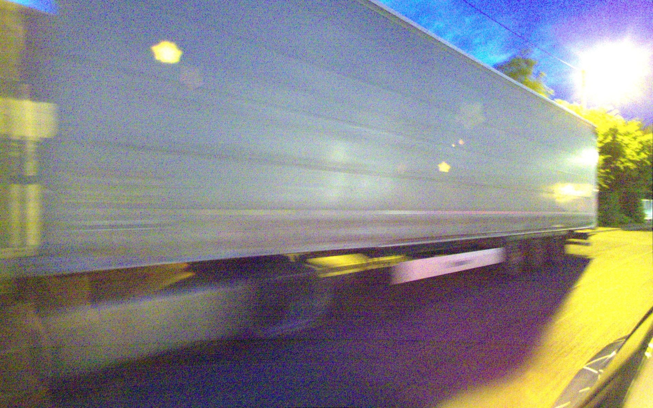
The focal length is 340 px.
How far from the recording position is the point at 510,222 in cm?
671

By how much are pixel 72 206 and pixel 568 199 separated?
10.3 metres

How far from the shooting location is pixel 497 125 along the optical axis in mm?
6451

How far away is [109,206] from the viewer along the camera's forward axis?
8.17ft

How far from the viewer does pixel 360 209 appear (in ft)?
13.4

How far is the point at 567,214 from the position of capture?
866cm

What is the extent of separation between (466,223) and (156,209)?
4.81m

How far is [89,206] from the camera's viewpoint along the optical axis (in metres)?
2.42

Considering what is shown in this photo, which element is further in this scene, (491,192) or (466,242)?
(466,242)

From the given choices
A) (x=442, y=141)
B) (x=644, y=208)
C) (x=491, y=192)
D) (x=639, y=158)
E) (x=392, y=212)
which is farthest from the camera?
(x=644, y=208)

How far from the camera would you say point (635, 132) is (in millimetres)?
23690

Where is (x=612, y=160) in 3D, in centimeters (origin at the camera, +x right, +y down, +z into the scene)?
(1904, -249, 2216)

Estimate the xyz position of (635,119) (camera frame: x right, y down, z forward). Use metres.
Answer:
(22.27, -5.50, 23.97)

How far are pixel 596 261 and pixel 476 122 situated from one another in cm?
623

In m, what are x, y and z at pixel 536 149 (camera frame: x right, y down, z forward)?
(4.74, -1.08, 7.48)

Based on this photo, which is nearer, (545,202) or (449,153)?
(449,153)

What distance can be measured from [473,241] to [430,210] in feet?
8.56

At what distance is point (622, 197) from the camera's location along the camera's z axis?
90.9 feet

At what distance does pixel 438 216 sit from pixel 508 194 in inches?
95.8

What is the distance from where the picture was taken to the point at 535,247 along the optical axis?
758 centimetres

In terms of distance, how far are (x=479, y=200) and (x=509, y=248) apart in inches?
65.5

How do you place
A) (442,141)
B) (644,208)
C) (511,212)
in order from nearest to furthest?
(442,141) → (511,212) → (644,208)

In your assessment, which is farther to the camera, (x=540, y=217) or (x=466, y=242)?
(x=540, y=217)
